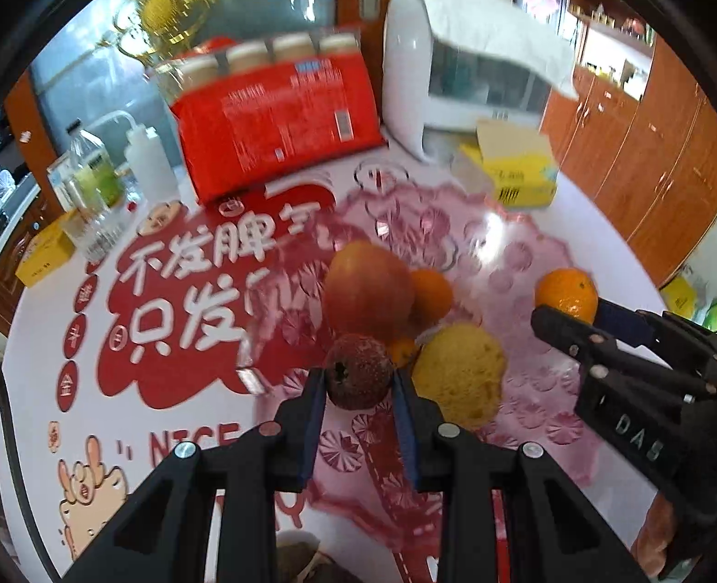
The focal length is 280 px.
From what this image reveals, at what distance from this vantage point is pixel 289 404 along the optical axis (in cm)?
9.3

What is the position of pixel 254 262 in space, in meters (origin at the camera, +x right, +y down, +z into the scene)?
(-0.106, -0.031, 0.276)

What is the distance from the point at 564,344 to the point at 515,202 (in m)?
0.292

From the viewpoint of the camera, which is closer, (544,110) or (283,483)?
(283,483)

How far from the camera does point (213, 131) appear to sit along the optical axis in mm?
267

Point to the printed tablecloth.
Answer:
(57,316)

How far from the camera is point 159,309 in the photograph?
240 mm

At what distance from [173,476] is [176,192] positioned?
1.472 ft

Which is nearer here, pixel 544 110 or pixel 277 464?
pixel 277 464

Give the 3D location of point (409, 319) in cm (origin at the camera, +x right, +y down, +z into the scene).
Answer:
(3.7, 2.0, 20.2)

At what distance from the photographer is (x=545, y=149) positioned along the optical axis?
0.312 metres

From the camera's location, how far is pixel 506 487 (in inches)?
2.35

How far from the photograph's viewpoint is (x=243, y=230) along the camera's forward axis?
11.94 inches

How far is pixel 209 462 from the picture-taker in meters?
0.063

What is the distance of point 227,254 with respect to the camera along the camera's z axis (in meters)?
0.282

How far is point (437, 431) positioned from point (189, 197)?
43.3cm

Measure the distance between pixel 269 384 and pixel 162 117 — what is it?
21.26 inches

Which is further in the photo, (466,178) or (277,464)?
(466,178)
